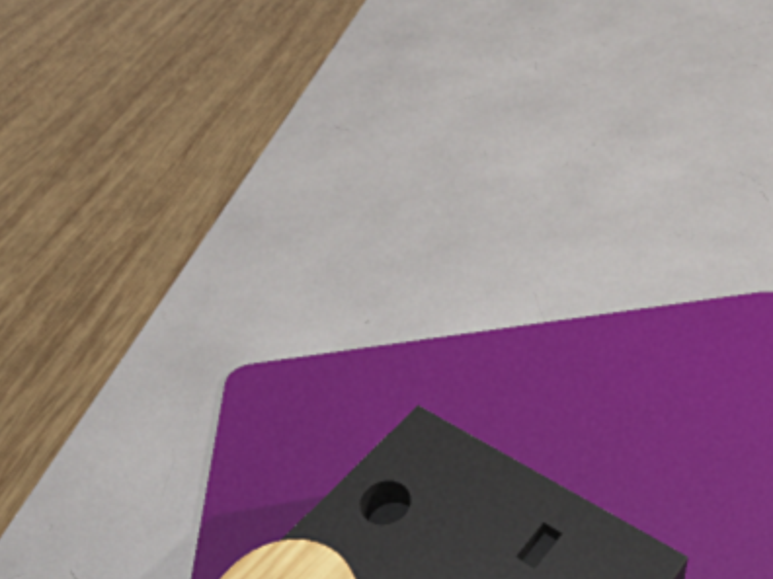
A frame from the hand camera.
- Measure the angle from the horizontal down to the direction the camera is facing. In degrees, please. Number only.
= 40
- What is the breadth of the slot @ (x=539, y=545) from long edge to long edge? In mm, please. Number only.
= 7
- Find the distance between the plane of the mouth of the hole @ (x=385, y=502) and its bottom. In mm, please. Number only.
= 13
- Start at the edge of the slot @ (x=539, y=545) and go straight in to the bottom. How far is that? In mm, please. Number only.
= 6
